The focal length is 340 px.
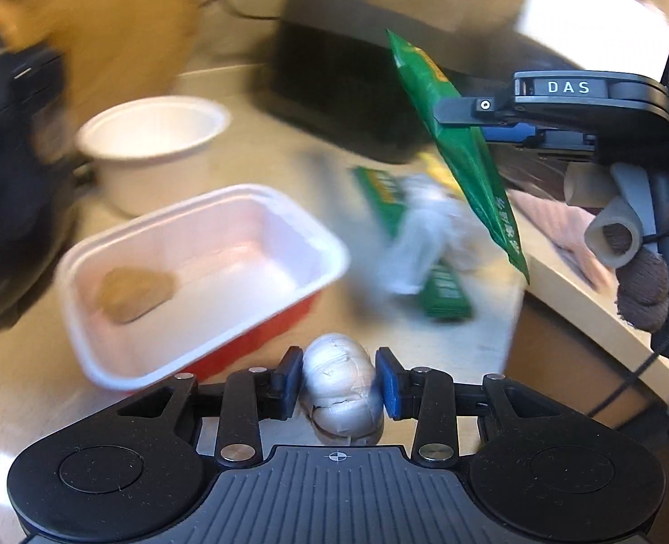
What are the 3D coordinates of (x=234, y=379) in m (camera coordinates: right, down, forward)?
(-0.029, 0.031, 0.092)

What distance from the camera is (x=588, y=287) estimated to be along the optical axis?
409mm

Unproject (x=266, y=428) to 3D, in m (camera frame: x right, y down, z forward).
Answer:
(-0.041, 0.094, 0.185)

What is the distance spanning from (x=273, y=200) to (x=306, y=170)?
0.545ft

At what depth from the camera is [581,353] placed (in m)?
0.431

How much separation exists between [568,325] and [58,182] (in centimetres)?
62.7

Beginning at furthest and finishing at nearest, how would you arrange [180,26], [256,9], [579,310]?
1. [256,9]
2. [579,310]
3. [180,26]

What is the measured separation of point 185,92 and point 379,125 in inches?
13.34

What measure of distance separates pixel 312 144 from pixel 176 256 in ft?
1.015

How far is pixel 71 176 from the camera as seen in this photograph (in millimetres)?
187

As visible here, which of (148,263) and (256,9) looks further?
(256,9)

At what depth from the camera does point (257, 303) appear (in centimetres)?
25.1

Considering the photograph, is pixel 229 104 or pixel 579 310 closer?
pixel 579 310

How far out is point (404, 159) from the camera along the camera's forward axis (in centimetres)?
48.8

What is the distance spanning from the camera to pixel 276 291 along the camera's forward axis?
26.4 cm

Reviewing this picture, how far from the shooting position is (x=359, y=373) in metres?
0.121

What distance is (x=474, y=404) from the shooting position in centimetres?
8.6

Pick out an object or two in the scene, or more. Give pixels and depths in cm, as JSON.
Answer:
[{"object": "white cup", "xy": [156, 129], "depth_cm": 31.1}, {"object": "red tray", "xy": [255, 191], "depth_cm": 26.4}, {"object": "white garlic bulb", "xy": [341, 395], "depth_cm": 11.7}]
